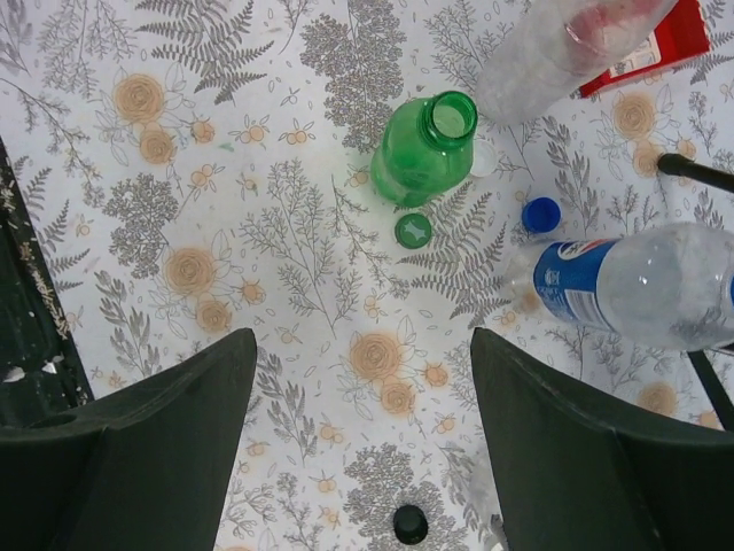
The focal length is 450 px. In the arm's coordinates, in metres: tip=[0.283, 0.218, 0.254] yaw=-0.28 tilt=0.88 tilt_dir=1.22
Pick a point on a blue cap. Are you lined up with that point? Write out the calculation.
Blue cap: pixel (541, 212)
Spot straight below the gripper: (342, 303)
Offset right in the picture ≈ 0.170 m
Offset up in the picture ≈ 0.079 m
Picture right, in the arm's axes = (cos(yaw), sin(yaw)) = (cos(-0.28), sin(-0.28)) = (0.961, -0.276)
Picture up, in the arm's axes = (-sin(yaw), cos(yaw)) = (0.276, 0.961)
Move = offset right × picture right + offset up × picture up = 0.170 × (0.961, -0.276) + 0.079 × (0.276, 0.961) = (0.185, 0.029) m
Goal = tip + move = (0.283, 0.218) + (0.185, 0.029) = (0.468, 0.247) m
Length of the move = √(0.185² + 0.029²) = 0.187 m
Lined up (within 0.02 m)? 0.187 ≥ 0.02, so no
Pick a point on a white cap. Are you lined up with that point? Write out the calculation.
White cap: pixel (485, 155)
Spot straight below the gripper: (342, 303)
Offset right in the picture ≈ 0.122 m
Offset up in the picture ≈ 0.129 m
Picture right, in the arm's axes = (cos(yaw), sin(yaw)) = (cos(-0.28), sin(-0.28)) = (0.961, -0.276)
Picture up, in the arm's axes = (-sin(yaw), cos(yaw)) = (0.276, 0.961)
Move = offset right × picture right + offset up × picture up = 0.122 × (0.961, -0.276) + 0.129 × (0.276, 0.961) = (0.153, 0.090) m
Goal = tip + move = (0.283, 0.218) + (0.153, 0.090) = (0.436, 0.308) m
Length of the move = √(0.153² + 0.090²) = 0.178 m
Lined up (within 0.02 m)? 0.178 ≥ 0.02, so no
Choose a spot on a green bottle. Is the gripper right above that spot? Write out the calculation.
Green bottle: pixel (424, 155)
Spot straight below the gripper: (342, 303)
Offset right in the picture ≈ 0.042 m
Offset up in the picture ≈ 0.090 m
Picture right, in the arm's axes = (cos(yaw), sin(yaw)) = (cos(-0.28), sin(-0.28)) = (0.961, -0.276)
Picture up, in the arm's axes = (-sin(yaw), cos(yaw)) = (0.276, 0.961)
Move = offset right × picture right + offset up × picture up = 0.042 × (0.961, -0.276) + 0.090 × (0.276, 0.961) = (0.065, 0.075) m
Goal = tip + move = (0.283, 0.218) + (0.065, 0.075) = (0.348, 0.293) m
Length of the move = √(0.065² + 0.075²) = 0.099 m
Lined up (within 0.02 m)? 0.099 ≥ 0.02, so no
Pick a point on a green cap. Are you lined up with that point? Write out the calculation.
Green cap: pixel (414, 230)
Spot straight below the gripper: (342, 303)
Offset right in the picture ≈ 0.059 m
Offset up in the picture ≈ 0.063 m
Picture right, in the arm's axes = (cos(yaw), sin(yaw)) = (cos(-0.28), sin(-0.28)) = (0.961, -0.276)
Picture up, in the arm's axes = (-sin(yaw), cos(yaw)) = (0.276, 0.961)
Move = offset right × picture right + offset up × picture up = 0.059 × (0.961, -0.276) + 0.063 × (0.276, 0.961) = (0.074, 0.044) m
Goal = tip + move = (0.283, 0.218) + (0.074, 0.044) = (0.357, 0.262) m
Length of the move = √(0.074² + 0.044²) = 0.086 m
Lined up (within 0.02 m)? 0.086 ≥ 0.02, so no
